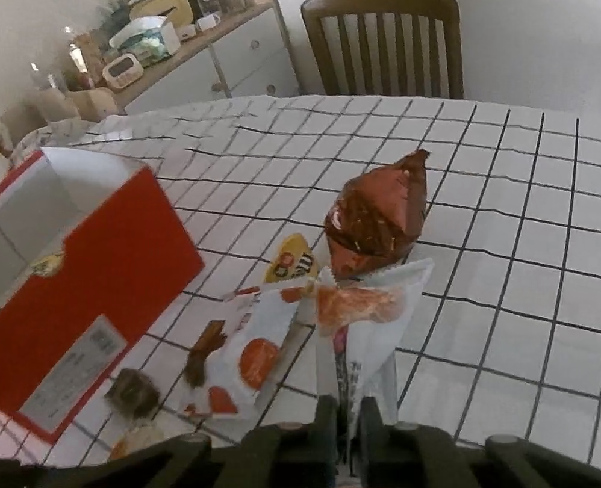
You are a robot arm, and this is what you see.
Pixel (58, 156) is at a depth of 45.3 centimeters.
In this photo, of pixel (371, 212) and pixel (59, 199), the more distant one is pixel (59, 199).
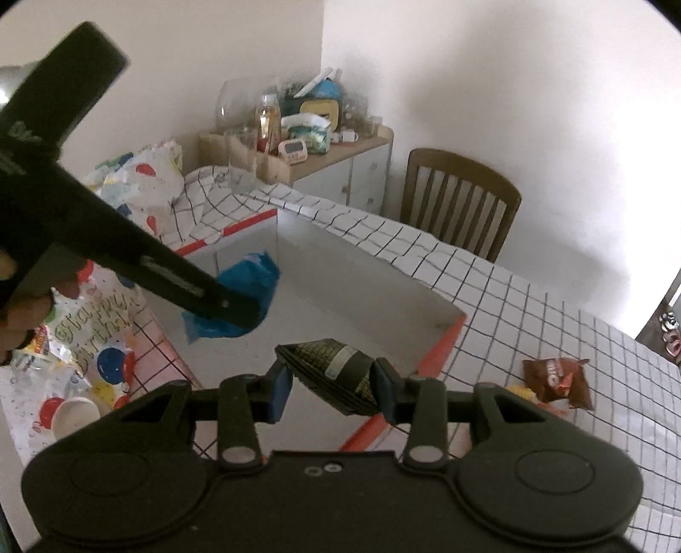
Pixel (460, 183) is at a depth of 100.9 centimeters.
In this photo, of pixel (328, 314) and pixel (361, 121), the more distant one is pixel (361, 121).
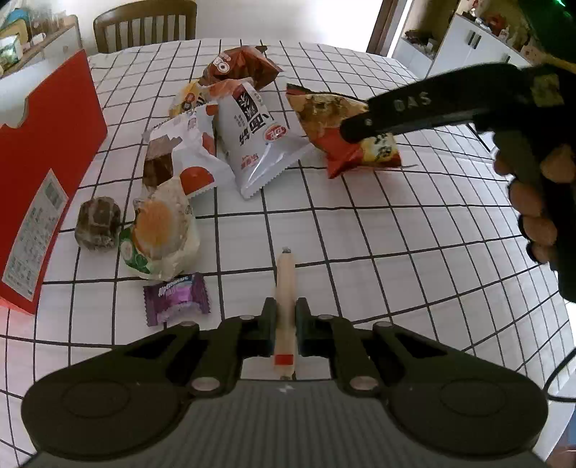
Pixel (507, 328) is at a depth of 18.0 centimeters.
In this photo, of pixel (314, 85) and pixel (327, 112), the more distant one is pixel (314, 85).
